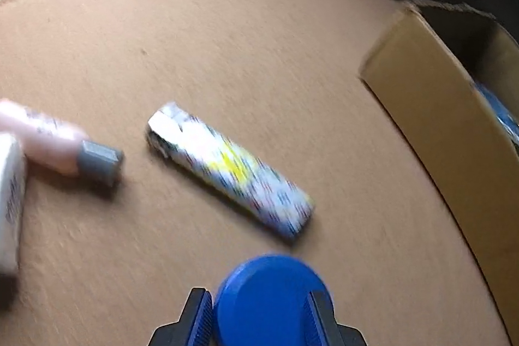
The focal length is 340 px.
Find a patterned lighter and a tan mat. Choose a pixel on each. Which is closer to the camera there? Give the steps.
Patterned lighter: pixel (231, 172), depth ≈ 15.4 cm
Tan mat: pixel (233, 45), depth ≈ 20.3 cm
Comparison: 15.4 < 20.3
Answer: patterned lighter
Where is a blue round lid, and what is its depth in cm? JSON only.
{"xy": [264, 318], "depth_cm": 12.6}
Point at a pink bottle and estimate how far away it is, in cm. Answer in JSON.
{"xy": [54, 143], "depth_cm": 13.0}
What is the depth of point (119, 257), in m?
0.14
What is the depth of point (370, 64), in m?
0.21
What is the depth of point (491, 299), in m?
0.18
